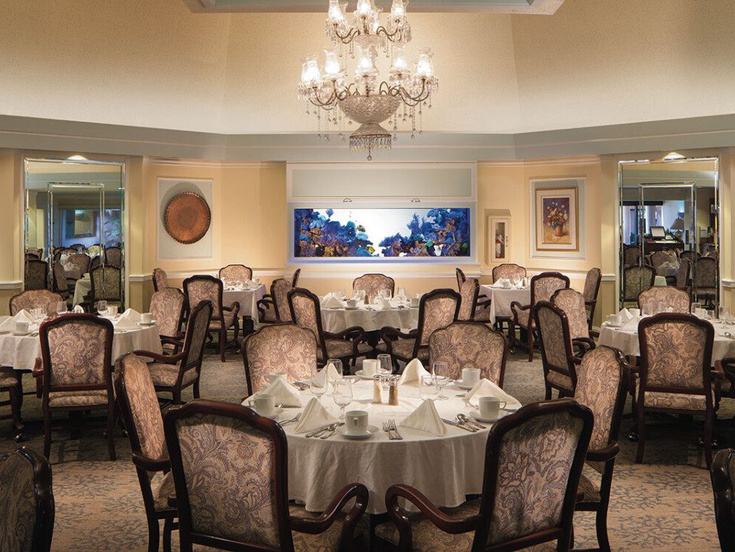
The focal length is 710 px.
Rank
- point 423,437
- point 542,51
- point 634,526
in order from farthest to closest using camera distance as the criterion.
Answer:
1. point 542,51
2. point 634,526
3. point 423,437

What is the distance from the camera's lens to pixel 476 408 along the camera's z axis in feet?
11.6

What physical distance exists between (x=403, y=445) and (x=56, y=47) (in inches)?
325

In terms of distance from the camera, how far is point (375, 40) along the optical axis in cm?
638

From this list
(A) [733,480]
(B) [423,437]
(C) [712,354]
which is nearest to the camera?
(A) [733,480]

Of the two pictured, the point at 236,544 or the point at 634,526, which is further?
the point at 634,526

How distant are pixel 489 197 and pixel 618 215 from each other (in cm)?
211

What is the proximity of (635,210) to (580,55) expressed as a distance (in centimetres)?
234

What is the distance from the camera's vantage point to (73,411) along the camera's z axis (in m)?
5.67

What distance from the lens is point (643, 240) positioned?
10322 mm

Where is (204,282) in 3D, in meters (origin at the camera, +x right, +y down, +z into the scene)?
(-1.97, 0.08, 8.65)

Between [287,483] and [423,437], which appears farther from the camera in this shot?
[423,437]

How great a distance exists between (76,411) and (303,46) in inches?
258

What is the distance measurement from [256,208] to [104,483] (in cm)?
719

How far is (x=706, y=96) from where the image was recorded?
378 inches

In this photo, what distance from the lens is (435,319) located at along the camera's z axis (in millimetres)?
6554

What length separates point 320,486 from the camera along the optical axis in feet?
9.76

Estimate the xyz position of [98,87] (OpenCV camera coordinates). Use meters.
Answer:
(-3.68, -2.57, 9.76)

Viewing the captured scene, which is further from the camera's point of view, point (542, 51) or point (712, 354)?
point (542, 51)

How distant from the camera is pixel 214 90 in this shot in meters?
10.8

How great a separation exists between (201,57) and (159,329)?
4.84 metres

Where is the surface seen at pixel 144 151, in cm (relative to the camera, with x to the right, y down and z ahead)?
(-315, -176, 1009)

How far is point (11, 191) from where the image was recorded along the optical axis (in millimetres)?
9148
